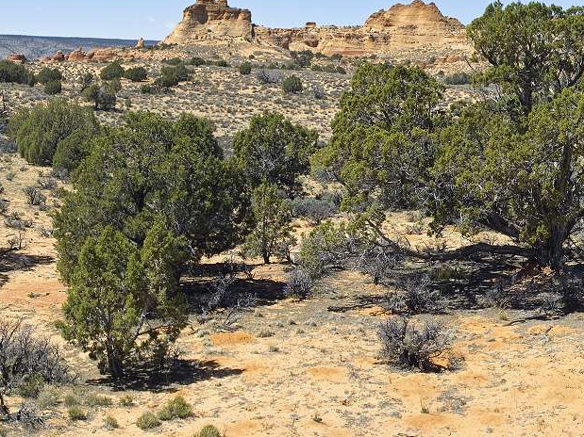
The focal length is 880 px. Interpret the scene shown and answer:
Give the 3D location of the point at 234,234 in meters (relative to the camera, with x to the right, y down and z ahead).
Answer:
(-1.59, 0.45, 24.18)

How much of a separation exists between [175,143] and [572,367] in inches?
473

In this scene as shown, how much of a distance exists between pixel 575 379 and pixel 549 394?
2.83ft

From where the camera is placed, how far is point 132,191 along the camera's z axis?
22893mm

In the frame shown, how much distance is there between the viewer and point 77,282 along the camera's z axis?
16.9 m

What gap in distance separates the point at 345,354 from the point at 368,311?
147 inches

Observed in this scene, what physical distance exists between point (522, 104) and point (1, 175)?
29.1 meters

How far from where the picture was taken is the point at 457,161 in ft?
66.7

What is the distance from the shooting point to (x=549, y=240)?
77.5 feet

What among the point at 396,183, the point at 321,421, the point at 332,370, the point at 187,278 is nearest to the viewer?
the point at 321,421

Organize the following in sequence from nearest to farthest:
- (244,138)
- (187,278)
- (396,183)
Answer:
(396,183), (187,278), (244,138)

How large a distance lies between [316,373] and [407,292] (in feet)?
19.3

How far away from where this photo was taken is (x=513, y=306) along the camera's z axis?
71.2 ft

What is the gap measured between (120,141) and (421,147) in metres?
8.06

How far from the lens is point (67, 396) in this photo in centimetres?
1601

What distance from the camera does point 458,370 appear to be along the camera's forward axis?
17.2 meters

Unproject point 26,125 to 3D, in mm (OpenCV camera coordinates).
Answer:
(-15182, -5325, 49997)

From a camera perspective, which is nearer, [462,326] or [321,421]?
[321,421]

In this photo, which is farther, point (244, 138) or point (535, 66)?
point (244, 138)

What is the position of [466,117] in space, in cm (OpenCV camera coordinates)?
(411, -240, 2084)

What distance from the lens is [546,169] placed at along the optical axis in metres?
19.8

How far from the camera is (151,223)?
72.2 ft

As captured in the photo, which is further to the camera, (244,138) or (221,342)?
(244,138)
